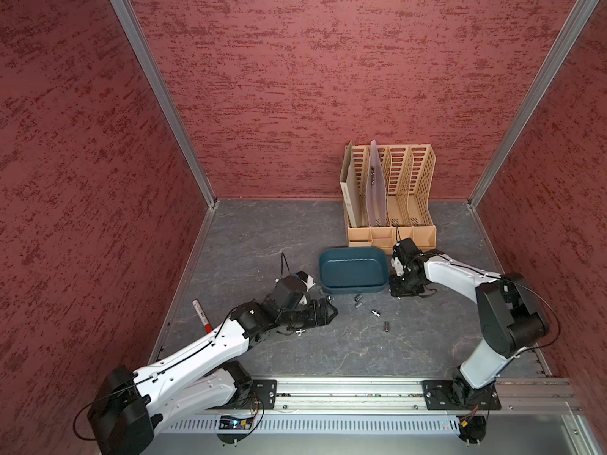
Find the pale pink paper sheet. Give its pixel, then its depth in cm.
(376, 206), 120.1 cm
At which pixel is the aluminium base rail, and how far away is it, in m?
(303, 397), 0.759 m
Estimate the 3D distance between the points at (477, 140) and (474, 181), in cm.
21.4
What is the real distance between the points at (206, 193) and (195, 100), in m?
0.422
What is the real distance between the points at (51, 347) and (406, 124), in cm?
111.5
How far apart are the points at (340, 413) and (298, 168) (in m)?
0.858
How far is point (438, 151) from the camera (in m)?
1.072
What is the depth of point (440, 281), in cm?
64.4
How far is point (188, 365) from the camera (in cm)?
46.1
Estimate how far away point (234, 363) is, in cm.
68.7
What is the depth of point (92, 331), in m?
0.647
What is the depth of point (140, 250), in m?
0.808
